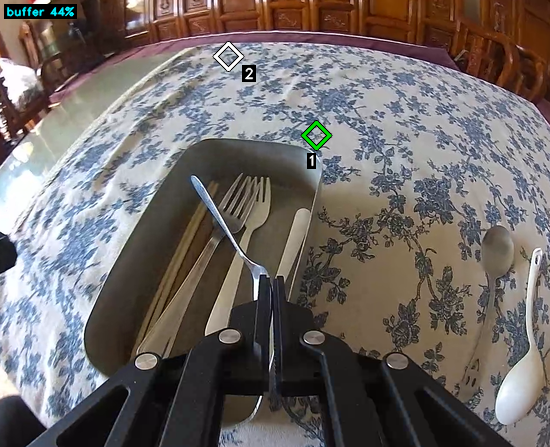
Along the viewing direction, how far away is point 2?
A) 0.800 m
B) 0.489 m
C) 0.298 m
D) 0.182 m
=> B) 0.489 m
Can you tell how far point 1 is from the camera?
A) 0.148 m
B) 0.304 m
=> B) 0.304 m
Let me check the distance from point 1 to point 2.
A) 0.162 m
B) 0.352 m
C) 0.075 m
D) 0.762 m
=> B) 0.352 m
